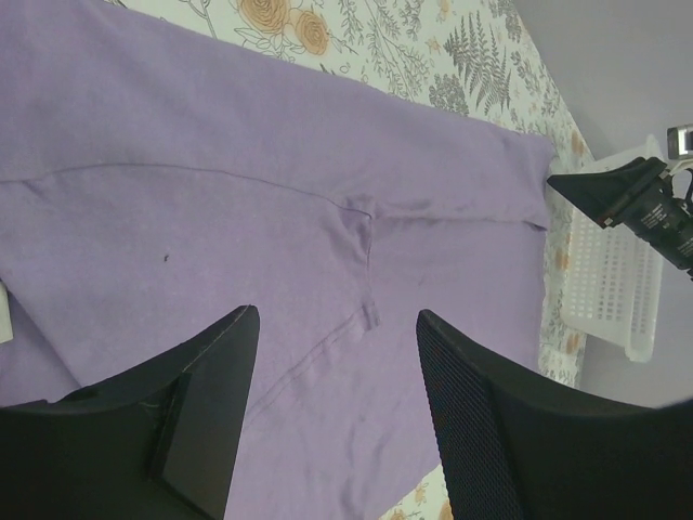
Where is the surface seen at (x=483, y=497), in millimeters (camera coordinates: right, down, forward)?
(28, 44, 80)

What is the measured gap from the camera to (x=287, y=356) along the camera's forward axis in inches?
10.90

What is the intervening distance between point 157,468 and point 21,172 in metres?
0.16

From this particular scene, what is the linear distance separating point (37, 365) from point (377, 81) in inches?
11.29

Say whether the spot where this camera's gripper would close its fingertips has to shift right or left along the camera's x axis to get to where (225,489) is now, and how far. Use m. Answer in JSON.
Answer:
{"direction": "left", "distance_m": 0.028}

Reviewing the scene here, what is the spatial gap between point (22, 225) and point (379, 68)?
265 millimetres

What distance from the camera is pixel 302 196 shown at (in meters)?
0.28

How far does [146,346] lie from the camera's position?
8.23 inches

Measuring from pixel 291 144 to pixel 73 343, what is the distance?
0.544 feet

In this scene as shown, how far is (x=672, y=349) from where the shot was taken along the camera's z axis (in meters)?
0.78

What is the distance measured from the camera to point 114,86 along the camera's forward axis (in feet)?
0.64

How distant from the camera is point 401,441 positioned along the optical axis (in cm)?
38.0

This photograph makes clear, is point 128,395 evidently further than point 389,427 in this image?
No

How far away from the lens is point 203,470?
0.301ft

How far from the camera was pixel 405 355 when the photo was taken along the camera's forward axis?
0.38m

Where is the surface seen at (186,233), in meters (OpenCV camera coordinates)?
(-0.079, -0.016, 0.220)

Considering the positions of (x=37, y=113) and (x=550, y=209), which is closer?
(x=37, y=113)

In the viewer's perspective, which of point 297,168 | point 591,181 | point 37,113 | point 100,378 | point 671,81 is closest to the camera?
point 37,113

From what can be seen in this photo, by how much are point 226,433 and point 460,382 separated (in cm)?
6.1

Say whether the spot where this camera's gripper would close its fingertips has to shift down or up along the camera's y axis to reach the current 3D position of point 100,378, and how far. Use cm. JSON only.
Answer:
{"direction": "down", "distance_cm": 3.5}

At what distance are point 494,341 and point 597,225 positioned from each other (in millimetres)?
323

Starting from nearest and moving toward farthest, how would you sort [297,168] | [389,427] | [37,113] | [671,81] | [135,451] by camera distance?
[135,451], [37,113], [297,168], [389,427], [671,81]

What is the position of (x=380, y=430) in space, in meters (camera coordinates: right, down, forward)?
(0.036, 0.140, 0.357)

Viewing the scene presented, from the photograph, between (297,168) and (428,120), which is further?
(428,120)

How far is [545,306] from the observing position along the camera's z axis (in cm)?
64.6

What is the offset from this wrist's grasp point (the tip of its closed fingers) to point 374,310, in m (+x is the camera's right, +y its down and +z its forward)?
(0.030, 0.019, 0.191)

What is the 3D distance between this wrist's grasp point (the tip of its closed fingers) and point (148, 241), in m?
0.11
